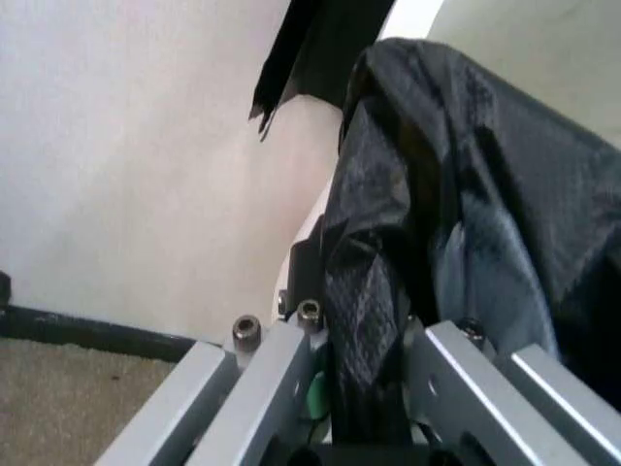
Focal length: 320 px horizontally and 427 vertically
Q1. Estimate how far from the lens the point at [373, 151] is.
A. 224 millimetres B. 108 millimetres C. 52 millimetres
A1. B

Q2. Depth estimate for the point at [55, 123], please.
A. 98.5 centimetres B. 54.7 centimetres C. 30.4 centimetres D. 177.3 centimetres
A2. C

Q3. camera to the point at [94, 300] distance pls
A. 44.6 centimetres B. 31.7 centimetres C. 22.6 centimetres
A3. A

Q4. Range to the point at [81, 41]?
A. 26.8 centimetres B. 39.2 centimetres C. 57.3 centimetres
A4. A

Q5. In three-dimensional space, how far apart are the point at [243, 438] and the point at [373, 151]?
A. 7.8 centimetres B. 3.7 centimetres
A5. A

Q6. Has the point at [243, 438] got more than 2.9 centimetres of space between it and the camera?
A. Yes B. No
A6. A

